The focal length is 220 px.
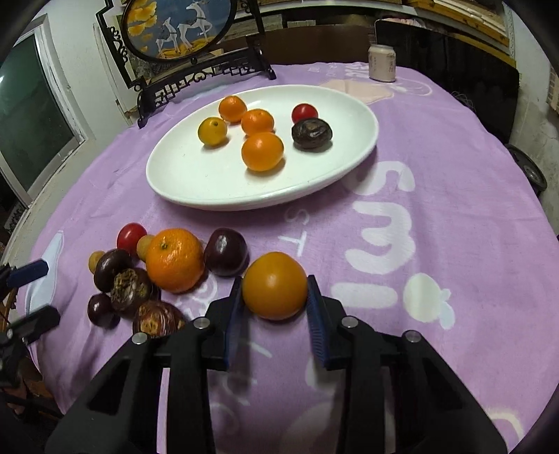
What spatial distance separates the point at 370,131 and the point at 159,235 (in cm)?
19.6

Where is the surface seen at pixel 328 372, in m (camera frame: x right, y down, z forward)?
(0.028, 0.077, 0.094)

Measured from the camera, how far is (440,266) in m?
0.112

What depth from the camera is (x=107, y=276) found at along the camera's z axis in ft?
0.407

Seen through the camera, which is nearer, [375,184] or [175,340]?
[175,340]

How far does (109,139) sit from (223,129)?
138.7 cm

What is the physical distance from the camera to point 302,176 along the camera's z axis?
0.179m

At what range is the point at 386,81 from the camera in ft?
1.151

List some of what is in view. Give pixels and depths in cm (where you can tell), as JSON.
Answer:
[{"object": "white oval plate", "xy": [196, 195]}, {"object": "smooth orange fruit", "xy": [274, 286], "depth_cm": 10.1}, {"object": "small can", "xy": [381, 63], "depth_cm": 32.0}, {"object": "big tangerine", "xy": [174, 260], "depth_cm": 12.3}]

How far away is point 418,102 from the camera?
0.259 metres

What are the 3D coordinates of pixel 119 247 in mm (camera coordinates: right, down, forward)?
(-140, 17, 153)

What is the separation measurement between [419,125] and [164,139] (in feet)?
1.105

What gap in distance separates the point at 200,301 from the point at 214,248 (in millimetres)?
39

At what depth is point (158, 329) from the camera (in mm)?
104

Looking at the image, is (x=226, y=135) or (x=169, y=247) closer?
(x=169, y=247)

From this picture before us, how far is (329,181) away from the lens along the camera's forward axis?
0.139m

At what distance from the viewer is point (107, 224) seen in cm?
20.4
